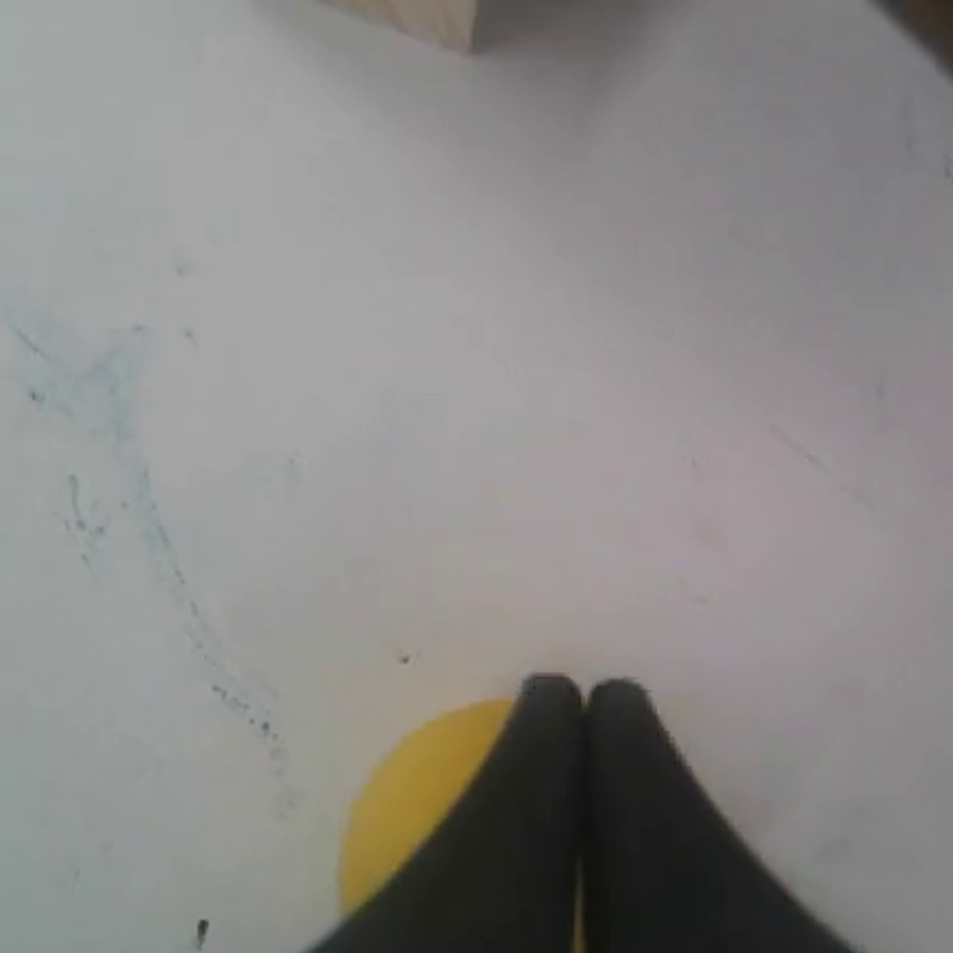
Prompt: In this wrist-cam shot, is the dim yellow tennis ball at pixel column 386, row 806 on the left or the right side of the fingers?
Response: Left

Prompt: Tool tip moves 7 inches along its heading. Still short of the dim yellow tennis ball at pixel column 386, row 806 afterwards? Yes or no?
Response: No

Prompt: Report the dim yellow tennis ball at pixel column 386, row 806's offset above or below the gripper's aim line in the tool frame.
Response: Down by 2.7 inches

